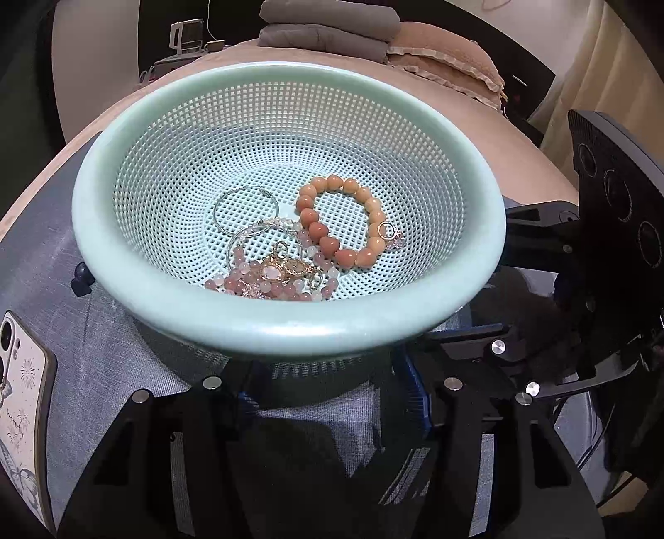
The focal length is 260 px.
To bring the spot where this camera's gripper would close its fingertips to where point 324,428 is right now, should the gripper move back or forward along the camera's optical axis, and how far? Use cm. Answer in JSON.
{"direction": "back", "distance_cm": 3.5}

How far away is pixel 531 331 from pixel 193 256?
0.778 feet

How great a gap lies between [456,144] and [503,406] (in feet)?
0.442

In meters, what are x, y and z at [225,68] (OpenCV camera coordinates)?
(-0.072, -0.137, 0.121)

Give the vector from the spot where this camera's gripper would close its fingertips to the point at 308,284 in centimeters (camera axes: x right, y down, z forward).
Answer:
(-1.2, -2.8, 0.4)

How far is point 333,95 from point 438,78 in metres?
1.262

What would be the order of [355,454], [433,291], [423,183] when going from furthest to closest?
1. [423,183]
2. [355,454]
3. [433,291]

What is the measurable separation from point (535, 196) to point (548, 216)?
295 mm

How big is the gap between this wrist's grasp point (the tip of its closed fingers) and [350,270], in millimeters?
38

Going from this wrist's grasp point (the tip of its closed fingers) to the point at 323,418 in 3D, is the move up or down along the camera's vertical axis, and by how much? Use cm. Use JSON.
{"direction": "down", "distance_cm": 2.9}

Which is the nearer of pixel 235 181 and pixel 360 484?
pixel 360 484

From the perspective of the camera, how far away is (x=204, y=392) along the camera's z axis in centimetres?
6.6

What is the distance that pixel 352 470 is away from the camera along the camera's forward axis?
0.085 meters

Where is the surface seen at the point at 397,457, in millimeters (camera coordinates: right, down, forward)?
(30, 85, 90)

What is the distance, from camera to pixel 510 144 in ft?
1.646

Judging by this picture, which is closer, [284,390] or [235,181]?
[284,390]

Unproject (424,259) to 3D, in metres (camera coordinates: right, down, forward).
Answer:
(0.049, -0.006, 0.128)

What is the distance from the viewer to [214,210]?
5.86 inches

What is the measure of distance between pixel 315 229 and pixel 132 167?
0.112m

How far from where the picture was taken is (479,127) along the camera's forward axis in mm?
489

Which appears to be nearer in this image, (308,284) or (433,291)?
(433,291)

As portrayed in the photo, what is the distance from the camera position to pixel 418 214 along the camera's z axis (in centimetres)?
15.0

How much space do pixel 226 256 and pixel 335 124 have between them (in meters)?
0.123

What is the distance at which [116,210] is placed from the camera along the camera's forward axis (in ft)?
0.272

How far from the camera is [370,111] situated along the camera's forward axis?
0.155 meters

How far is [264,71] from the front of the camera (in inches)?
5.29

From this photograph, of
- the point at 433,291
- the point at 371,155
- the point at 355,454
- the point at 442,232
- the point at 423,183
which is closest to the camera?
the point at 433,291
